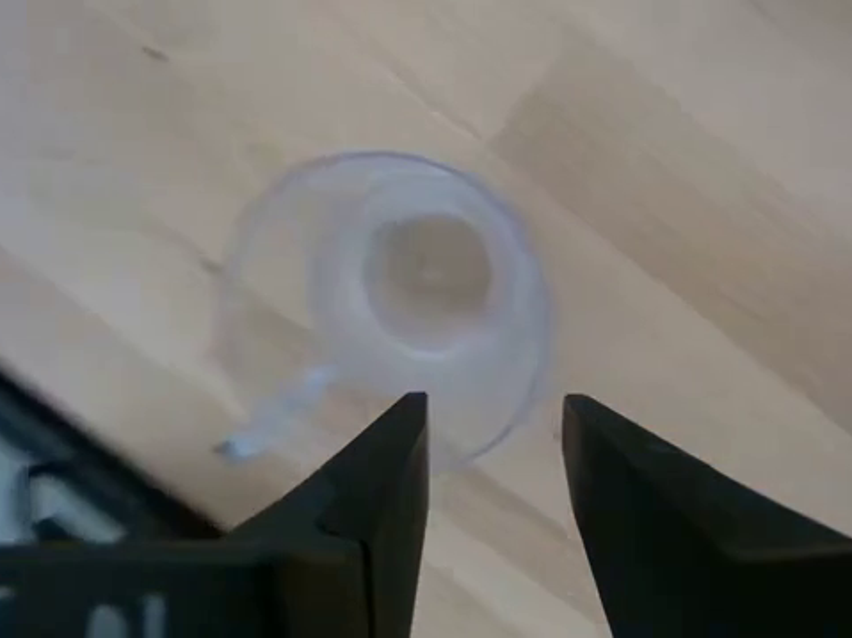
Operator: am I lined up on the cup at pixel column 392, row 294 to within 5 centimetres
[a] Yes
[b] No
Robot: [a]
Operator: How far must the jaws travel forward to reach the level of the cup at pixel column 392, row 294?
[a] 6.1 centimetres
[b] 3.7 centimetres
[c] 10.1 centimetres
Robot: [c]
